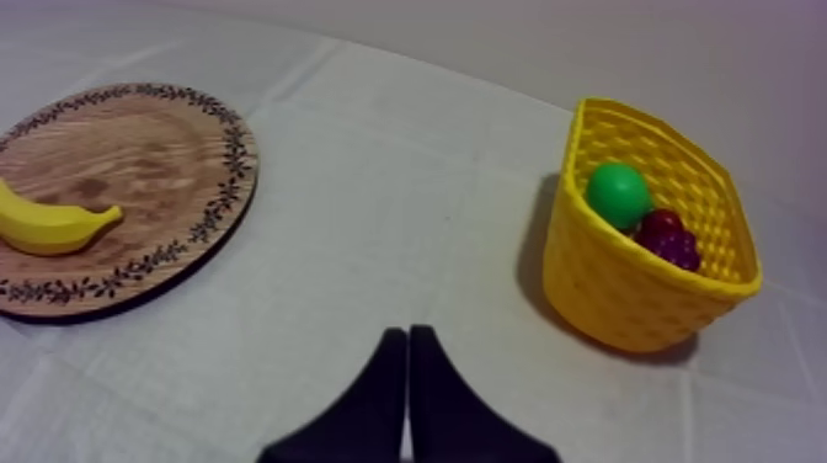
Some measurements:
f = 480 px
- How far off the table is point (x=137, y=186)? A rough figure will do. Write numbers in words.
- Zero centimetres.
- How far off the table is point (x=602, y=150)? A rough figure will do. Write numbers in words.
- Six centimetres.
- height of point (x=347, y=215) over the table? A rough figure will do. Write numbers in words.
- Zero centimetres.
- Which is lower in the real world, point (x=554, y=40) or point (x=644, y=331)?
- Point (x=644, y=331).
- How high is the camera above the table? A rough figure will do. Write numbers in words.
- Twenty-seven centimetres.
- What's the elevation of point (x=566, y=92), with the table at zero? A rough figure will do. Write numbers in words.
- Two centimetres.
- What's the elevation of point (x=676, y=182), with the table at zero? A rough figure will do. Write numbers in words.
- Six centimetres.
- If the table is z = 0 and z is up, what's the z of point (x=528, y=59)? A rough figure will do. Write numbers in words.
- Five centimetres.
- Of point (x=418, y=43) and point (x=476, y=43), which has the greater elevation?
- Point (x=476, y=43).
